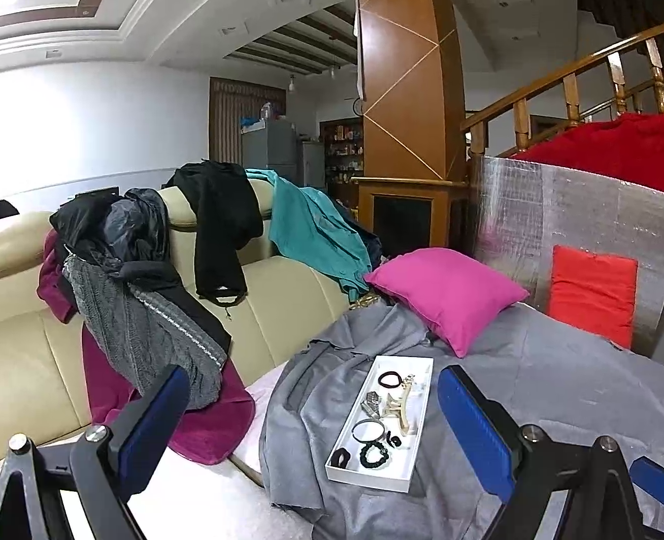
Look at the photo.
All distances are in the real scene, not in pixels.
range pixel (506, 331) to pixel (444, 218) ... 517 mm
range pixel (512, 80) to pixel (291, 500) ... 4979 mm
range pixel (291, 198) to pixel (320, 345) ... 478 mm
